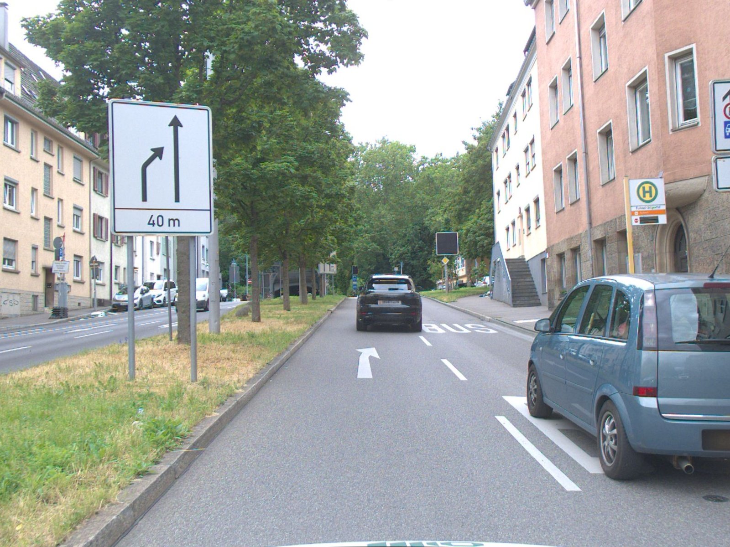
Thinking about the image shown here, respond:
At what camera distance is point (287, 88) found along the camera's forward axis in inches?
526

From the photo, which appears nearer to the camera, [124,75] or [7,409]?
[7,409]

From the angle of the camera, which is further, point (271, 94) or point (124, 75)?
point (271, 94)

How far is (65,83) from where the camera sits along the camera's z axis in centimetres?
1277

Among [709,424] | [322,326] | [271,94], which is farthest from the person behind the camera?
[322,326]

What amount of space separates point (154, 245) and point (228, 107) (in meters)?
54.4

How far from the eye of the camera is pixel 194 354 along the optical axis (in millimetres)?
12738

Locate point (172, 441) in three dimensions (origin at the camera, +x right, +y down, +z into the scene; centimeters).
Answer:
(-156, 130, 606)

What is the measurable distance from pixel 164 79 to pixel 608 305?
29.4ft

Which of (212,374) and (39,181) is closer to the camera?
(212,374)

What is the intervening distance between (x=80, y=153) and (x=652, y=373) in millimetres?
46756

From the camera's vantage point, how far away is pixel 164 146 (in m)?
9.44

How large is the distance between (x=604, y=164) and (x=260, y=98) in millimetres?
11718

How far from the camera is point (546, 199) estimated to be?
28033mm

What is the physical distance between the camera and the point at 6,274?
37248 mm

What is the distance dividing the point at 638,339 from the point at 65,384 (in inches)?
266

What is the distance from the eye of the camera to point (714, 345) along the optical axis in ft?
16.0

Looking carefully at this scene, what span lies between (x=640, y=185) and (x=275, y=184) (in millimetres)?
9938

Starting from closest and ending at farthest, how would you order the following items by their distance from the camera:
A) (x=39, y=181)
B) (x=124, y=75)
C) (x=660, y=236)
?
(x=124, y=75) → (x=660, y=236) → (x=39, y=181)

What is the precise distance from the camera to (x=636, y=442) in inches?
218

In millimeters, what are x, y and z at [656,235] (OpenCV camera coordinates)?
(6973, -860, 17408)

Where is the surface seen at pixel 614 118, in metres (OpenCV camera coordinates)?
(6.89, -4.07, 20.08)

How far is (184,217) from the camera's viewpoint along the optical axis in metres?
9.49
